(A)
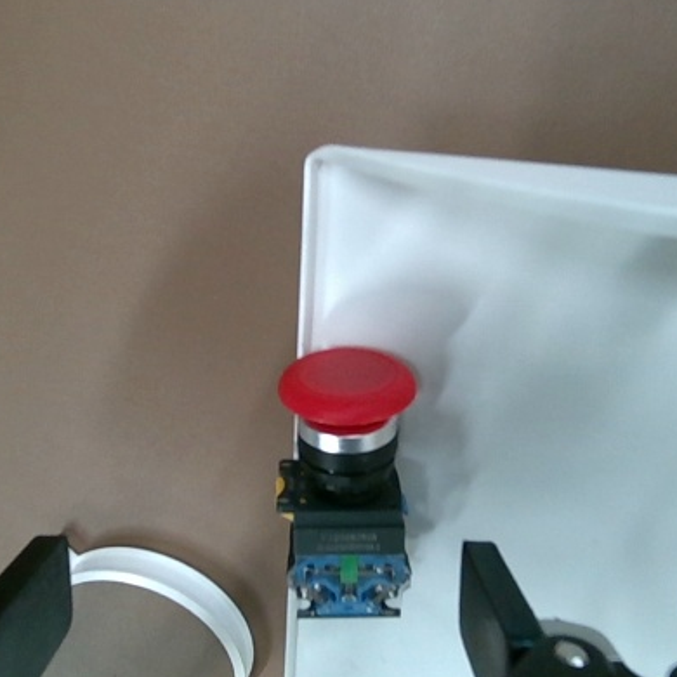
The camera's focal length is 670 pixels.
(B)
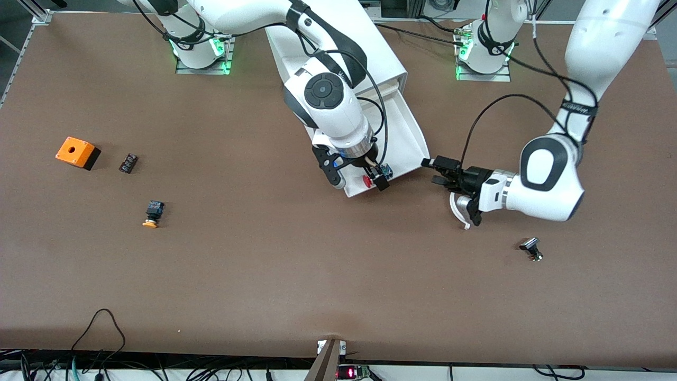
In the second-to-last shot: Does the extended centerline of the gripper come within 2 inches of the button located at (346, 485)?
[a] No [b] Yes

[b]

